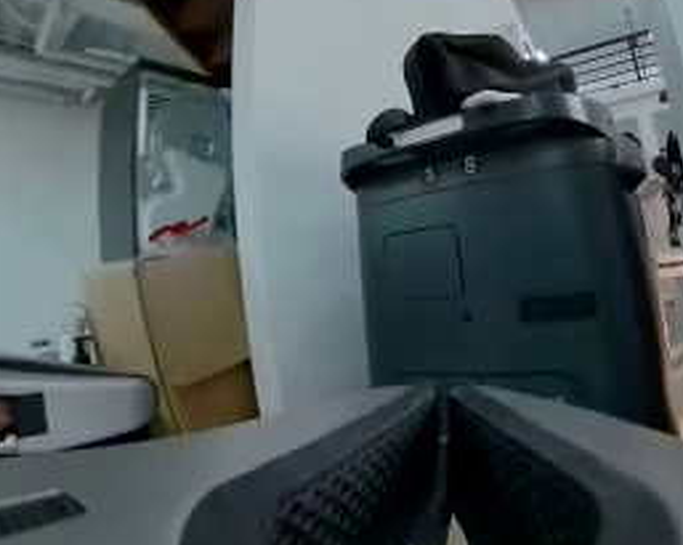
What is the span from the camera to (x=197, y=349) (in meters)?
0.876

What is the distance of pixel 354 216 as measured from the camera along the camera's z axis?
3.409ft

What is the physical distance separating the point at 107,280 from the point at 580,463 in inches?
41.67

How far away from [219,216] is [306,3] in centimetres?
100.3

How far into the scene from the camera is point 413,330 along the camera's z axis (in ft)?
2.348

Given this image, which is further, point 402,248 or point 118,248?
point 118,248

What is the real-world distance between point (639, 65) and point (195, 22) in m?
5.735

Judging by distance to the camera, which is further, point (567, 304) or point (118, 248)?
point (118, 248)

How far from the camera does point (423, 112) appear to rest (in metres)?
0.695

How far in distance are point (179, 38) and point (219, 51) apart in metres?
0.256

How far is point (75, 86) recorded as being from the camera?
2662 mm

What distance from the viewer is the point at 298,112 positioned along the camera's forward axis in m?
0.923

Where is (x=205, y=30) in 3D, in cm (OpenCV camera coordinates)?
(-87.2, -137.4, 214.7)

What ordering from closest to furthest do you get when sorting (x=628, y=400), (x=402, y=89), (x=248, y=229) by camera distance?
(x=628, y=400), (x=248, y=229), (x=402, y=89)

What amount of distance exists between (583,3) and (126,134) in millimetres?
6168

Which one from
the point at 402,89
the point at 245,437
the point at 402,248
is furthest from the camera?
the point at 402,89

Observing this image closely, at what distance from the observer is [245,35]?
2.807ft

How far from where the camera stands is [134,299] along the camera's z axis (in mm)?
835

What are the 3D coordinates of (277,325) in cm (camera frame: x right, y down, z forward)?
(-13.1, 10.9, 86.2)

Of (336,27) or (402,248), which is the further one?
(336,27)

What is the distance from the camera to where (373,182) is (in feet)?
2.445

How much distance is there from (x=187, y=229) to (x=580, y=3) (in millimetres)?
6252

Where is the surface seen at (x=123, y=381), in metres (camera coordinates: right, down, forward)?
(-0.114, 0.058, 0.211)
